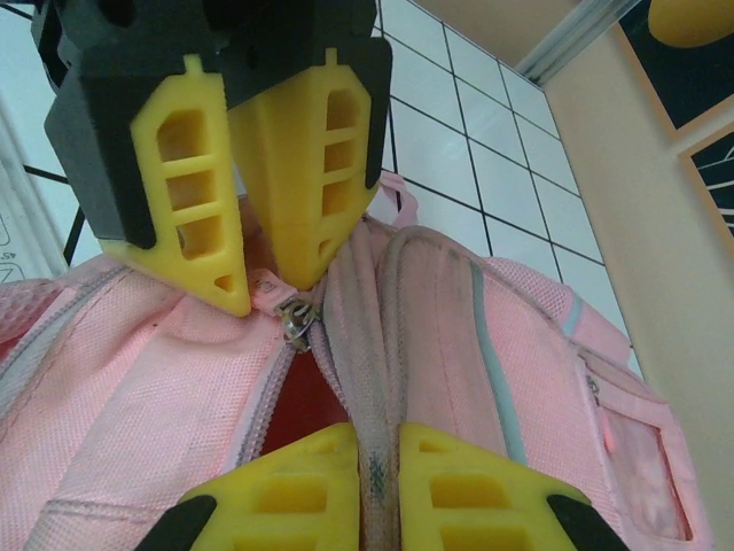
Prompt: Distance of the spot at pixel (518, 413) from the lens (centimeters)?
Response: 14.3 cm

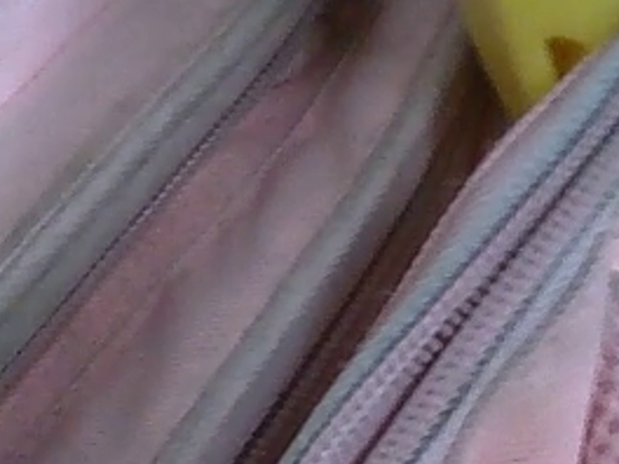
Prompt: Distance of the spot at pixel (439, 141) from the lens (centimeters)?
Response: 13.9 cm

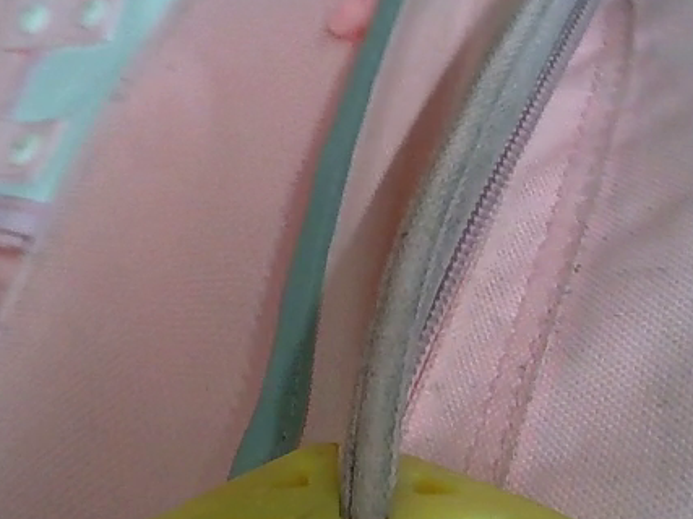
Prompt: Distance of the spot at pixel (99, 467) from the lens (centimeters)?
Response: 16.0 cm

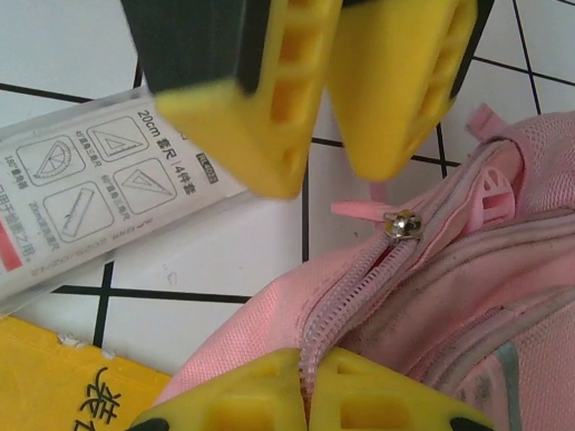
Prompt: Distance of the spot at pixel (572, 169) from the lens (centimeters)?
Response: 21.4 cm

